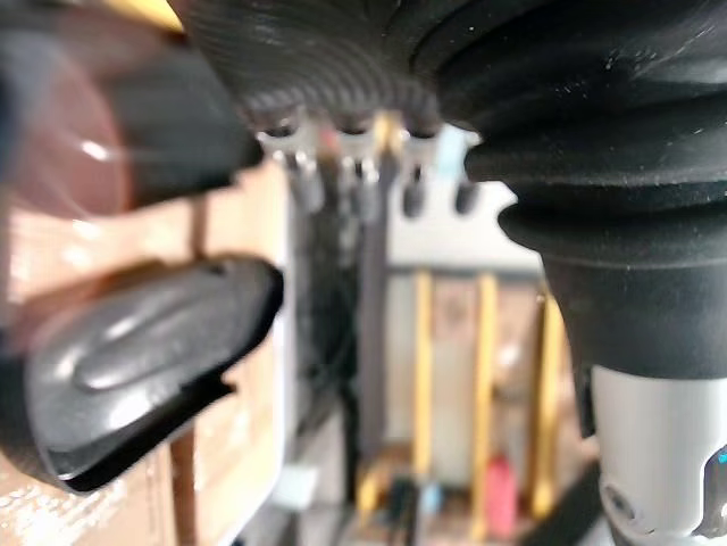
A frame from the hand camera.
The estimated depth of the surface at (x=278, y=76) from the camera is eighty-seven millimetres.
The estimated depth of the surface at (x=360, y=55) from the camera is seventy-seven millimetres.
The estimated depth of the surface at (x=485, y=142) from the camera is seventy-two millimetres.
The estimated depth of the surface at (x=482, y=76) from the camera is sixty-two millimetres.
